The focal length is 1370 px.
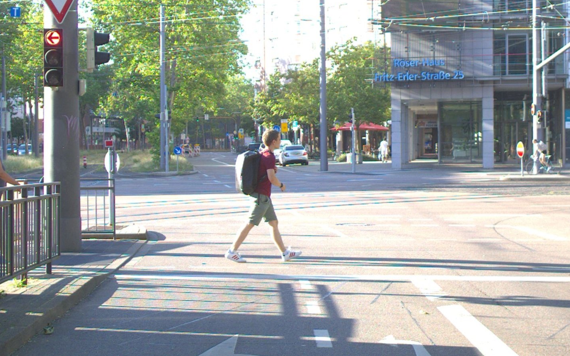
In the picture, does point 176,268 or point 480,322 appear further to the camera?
point 176,268

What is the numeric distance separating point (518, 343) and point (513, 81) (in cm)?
6509

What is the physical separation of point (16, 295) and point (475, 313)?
4.22m

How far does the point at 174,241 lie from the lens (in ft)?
70.2

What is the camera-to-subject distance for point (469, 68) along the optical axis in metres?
73.7

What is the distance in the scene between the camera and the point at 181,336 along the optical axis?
35.3 feet

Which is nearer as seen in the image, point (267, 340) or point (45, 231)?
point (267, 340)

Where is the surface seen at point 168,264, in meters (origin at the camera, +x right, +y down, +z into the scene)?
(-1.48, 1.09, 17.40)

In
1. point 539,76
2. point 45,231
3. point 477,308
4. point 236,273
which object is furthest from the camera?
point 539,76

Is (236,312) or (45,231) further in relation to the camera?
(45,231)

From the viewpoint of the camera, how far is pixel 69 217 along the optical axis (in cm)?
1567

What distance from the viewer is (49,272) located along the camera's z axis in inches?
607

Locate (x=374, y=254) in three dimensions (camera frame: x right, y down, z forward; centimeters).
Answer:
(124, 106, 1909)

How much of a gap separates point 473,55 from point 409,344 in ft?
212

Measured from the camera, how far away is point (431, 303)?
1319 cm

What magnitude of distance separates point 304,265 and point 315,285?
2.54 metres

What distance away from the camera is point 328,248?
20.1 metres

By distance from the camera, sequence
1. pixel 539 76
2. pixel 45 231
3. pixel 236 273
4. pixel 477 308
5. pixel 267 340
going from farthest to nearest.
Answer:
1. pixel 539 76
2. pixel 236 273
3. pixel 45 231
4. pixel 477 308
5. pixel 267 340

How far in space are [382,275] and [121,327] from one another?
17.7 feet

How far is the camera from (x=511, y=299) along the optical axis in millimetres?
13648

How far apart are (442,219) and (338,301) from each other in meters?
14.6

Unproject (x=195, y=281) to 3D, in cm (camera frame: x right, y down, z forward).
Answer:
(-99, 113, 1517)

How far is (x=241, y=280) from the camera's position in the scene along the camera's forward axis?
1524cm
